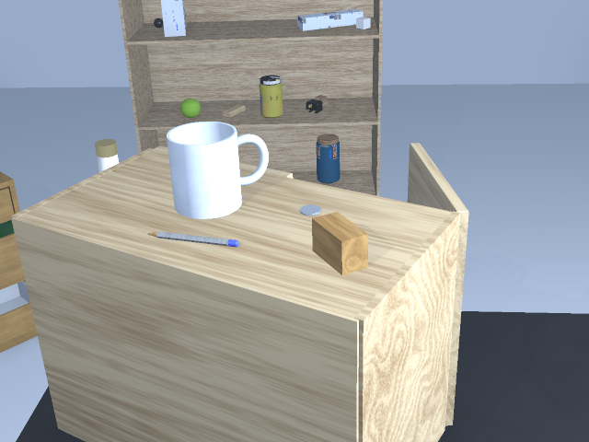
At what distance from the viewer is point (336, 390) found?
0.692m

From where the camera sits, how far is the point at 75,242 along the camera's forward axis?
2.651 feet

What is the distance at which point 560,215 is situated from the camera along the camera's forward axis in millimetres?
3473

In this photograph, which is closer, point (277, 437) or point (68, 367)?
point (277, 437)

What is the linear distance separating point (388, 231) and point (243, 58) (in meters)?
1.803

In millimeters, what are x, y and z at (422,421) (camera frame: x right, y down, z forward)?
(147, 229, 866)

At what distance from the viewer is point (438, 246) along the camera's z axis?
0.783m

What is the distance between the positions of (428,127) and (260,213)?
12.750ft

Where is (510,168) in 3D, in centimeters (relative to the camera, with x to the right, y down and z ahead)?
(113.6, -27.9, 399.2)

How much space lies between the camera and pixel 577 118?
465.1cm

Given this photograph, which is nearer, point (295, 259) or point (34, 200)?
point (295, 259)

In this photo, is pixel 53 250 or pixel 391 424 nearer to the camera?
pixel 391 424

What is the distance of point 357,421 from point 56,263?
378 millimetres

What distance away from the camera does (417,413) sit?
84.1 cm

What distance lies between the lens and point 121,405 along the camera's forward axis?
88.8 centimetres

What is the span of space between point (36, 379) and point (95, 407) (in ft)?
5.724

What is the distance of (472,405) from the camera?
100.1 cm
